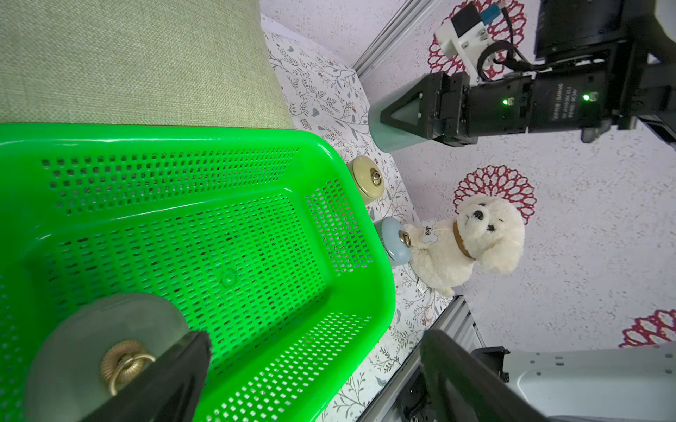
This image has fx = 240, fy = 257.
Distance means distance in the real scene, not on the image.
est. distance point [577, 229] to point [358, 74] ... 699 mm
point [358, 74] depth value ... 801 mm
distance camera to point [546, 409] ... 312 mm
closest between point [154, 324] and point [543, 206] ... Point [154, 324]
